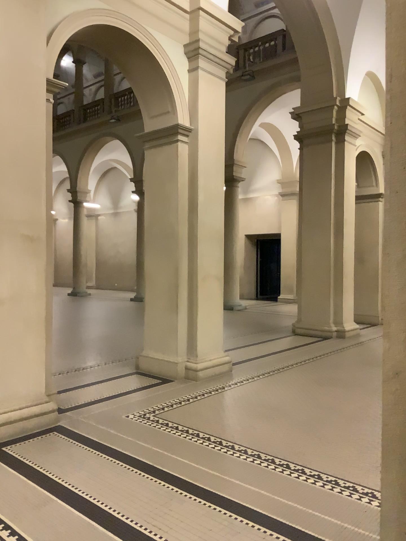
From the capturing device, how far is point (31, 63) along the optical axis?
3.99 meters

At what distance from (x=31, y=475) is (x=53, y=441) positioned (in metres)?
0.55

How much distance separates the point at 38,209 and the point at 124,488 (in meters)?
2.40

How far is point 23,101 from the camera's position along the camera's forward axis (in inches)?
155

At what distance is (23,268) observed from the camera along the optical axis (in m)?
3.93

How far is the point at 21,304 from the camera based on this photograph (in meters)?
3.92

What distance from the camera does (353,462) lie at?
10.8 ft

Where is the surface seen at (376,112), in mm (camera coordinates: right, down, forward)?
(637, -558, 1648)

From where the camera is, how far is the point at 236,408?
4.50 meters

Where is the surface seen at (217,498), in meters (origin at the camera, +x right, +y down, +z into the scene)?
(0.10, 1.46, 2.81)

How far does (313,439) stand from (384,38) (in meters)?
3.11

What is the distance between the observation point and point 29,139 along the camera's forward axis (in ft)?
13.0

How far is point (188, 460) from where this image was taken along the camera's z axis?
10.9 ft

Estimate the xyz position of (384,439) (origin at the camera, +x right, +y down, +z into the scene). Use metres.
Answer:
(0.65, 0.62, 1.60)

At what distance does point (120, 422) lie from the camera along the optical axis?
4094mm

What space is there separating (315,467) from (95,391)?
8.62ft
